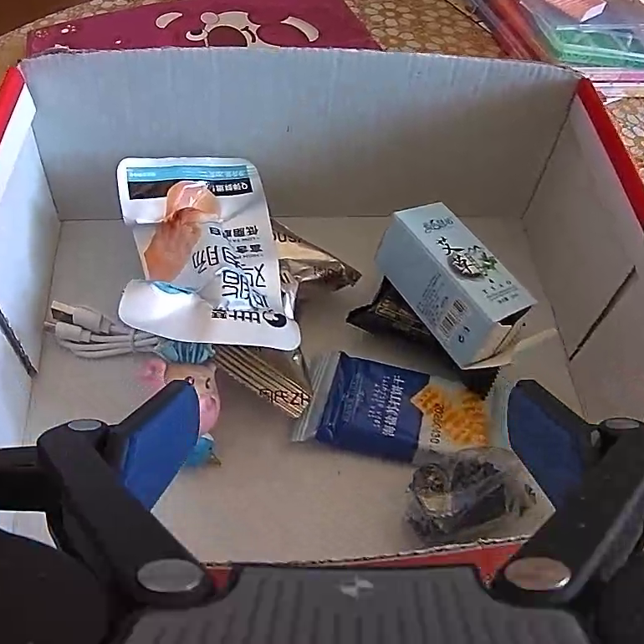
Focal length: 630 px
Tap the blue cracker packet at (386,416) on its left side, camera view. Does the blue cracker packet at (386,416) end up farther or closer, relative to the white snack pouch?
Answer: farther
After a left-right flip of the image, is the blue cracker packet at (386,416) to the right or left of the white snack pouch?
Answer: left
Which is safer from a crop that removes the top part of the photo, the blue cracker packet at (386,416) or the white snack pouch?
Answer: the blue cracker packet
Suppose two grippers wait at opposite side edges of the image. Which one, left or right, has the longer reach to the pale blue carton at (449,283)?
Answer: left
